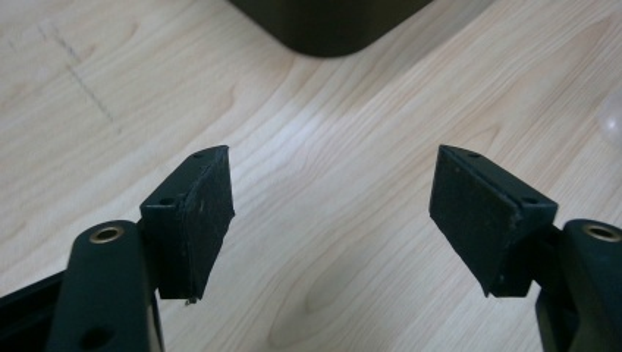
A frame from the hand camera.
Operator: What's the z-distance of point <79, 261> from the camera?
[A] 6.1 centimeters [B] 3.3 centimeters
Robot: A
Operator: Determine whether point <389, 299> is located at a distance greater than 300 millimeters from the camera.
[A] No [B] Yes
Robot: A
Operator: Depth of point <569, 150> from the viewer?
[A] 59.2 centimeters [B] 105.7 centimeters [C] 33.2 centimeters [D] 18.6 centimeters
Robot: D
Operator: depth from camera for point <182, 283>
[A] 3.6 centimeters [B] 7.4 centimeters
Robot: B
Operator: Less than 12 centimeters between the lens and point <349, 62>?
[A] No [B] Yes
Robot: A
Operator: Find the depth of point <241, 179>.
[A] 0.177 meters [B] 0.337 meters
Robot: A
